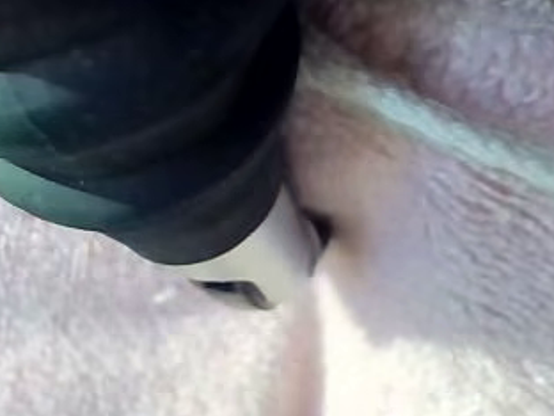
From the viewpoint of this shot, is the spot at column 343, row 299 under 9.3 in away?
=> Yes
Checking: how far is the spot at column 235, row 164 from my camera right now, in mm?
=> 63 mm
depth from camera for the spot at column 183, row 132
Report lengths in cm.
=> 5.9 cm
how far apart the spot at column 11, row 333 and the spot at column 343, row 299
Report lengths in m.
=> 0.067 m
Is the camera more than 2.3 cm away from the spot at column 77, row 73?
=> Yes
